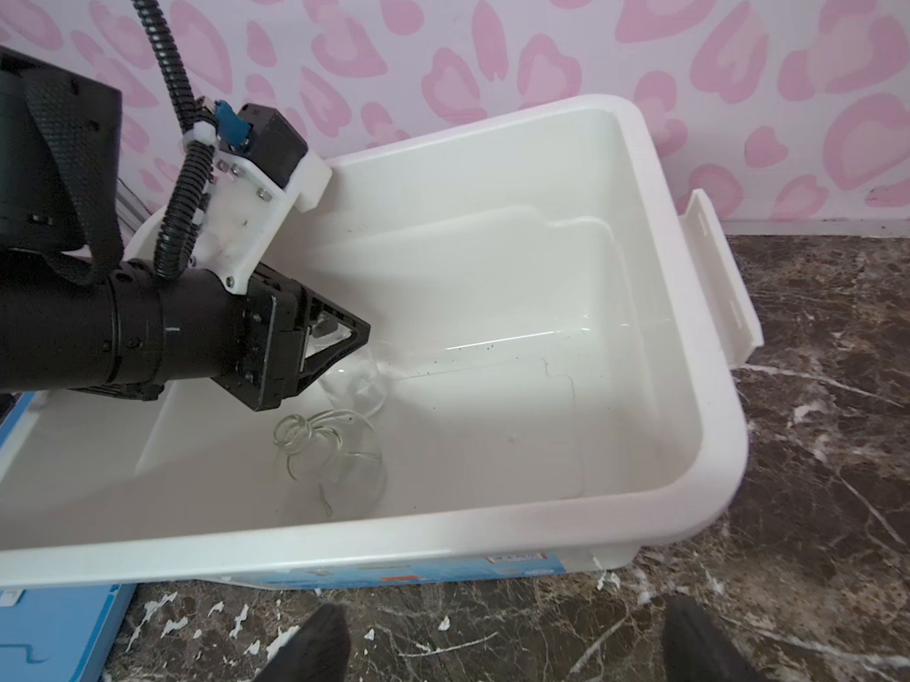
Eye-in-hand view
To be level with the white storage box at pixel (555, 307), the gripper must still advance 0.286m.
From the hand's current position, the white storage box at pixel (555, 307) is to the right.
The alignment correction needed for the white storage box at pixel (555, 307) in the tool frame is 0.049m right and 0.032m down.
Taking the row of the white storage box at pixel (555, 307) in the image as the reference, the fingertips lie below it.
